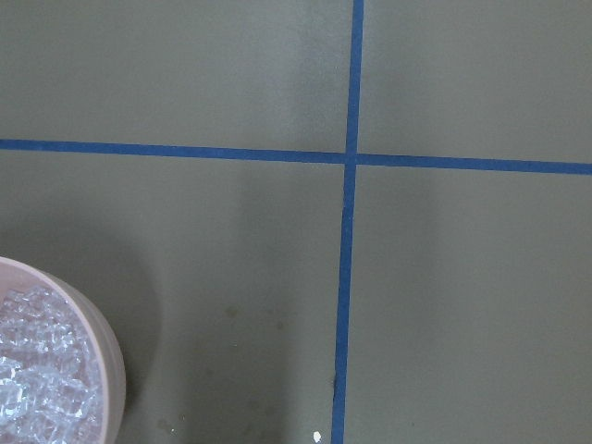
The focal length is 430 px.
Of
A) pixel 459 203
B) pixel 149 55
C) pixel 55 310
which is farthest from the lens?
pixel 149 55

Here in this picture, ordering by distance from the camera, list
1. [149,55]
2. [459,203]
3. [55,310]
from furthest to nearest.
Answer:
[149,55], [459,203], [55,310]

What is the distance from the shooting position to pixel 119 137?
15.70 inches

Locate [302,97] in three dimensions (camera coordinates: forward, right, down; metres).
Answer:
(0.396, 0.005, -0.114)

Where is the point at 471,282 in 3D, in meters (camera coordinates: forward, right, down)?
(0.363, 0.148, 0.053)

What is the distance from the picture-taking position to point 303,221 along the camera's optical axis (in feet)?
1.240

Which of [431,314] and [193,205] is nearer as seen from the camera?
[431,314]

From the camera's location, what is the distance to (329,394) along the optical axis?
1.161 ft

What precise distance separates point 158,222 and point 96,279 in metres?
0.074

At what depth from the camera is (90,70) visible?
411 millimetres

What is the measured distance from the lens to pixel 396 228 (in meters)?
0.373

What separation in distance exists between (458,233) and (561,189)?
0.324ft

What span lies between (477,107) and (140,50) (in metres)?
0.321

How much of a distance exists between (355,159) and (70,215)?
0.865ft

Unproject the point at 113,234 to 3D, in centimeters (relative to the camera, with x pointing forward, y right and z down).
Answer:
(38.4, -16.5, 1.2)

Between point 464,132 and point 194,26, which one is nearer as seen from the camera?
point 464,132

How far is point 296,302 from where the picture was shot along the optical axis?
1.205 ft

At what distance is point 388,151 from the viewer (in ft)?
1.260

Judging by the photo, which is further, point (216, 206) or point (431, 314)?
point (216, 206)

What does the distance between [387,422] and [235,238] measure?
0.199 meters

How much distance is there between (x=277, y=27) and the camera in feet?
1.339

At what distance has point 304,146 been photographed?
38.9 cm

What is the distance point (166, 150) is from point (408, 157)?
22.1 centimetres
